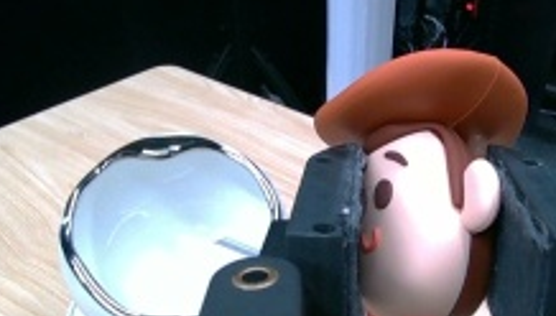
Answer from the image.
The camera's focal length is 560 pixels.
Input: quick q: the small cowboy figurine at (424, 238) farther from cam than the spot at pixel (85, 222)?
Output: No
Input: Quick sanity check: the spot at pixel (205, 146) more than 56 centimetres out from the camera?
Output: No
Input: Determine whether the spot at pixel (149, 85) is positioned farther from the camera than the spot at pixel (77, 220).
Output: Yes
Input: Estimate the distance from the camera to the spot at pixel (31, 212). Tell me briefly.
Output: The camera is 51.5 centimetres from the spot at pixel (31, 212).
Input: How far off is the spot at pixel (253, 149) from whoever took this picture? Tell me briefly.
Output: It's roughly 58.1 centimetres from the lens.
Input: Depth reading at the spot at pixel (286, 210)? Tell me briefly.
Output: It's about 48.9 centimetres away.
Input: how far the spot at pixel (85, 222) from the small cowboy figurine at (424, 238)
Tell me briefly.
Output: approx 30.2 centimetres
